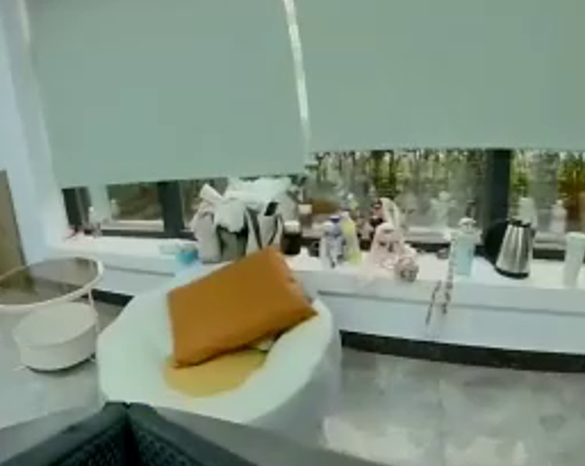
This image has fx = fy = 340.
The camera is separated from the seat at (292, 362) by 42.9 in.
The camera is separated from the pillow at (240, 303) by 50.4 in.
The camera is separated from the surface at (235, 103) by 65.2 in.
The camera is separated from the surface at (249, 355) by 48.4 in.
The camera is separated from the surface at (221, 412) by 35.9 in.
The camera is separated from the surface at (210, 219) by 65.1 in.
